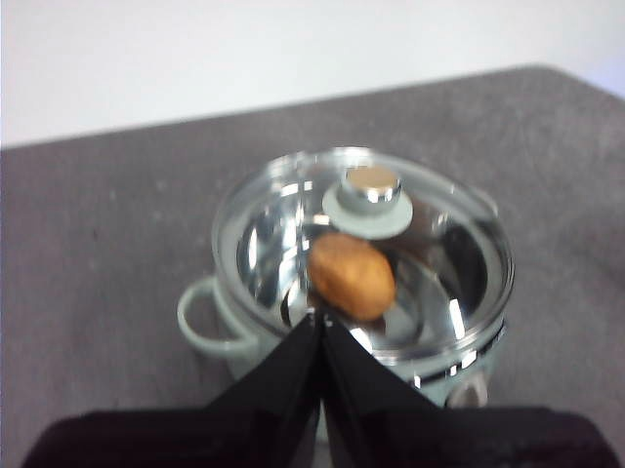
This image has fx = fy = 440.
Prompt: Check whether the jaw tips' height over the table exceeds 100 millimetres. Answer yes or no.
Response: yes

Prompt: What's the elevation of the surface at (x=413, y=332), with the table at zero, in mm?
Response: Relative to the table, the height of the surface at (x=413, y=332) is 26 millimetres.

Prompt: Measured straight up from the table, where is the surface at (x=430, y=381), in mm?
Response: Relative to the table, the height of the surface at (x=430, y=381) is 115 millimetres.

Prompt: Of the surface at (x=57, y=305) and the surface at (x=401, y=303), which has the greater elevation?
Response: Of the surface at (x=57, y=305) and the surface at (x=401, y=303), the surface at (x=401, y=303) is higher.

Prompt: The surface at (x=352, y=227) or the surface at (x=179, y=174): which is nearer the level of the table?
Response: The one that's lower is the surface at (x=179, y=174).

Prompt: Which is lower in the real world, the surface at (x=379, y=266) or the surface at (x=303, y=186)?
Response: Of the surface at (x=379, y=266) and the surface at (x=303, y=186), the surface at (x=379, y=266) is lower.

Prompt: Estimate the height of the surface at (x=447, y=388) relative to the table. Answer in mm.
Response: The surface at (x=447, y=388) is 102 millimetres above the table.

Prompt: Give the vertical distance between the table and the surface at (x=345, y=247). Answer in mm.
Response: The surface at (x=345, y=247) is 108 millimetres above the table.

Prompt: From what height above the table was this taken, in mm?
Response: The camera is 377 millimetres above the table.

